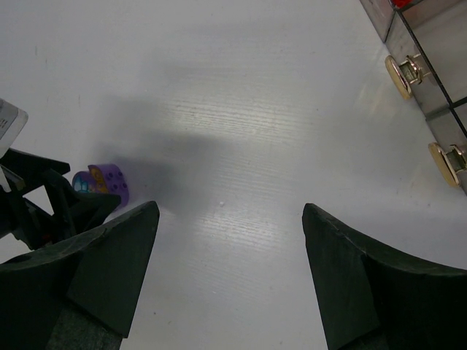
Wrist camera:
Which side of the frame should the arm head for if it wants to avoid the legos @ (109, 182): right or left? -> right
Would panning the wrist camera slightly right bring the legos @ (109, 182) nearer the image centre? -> no
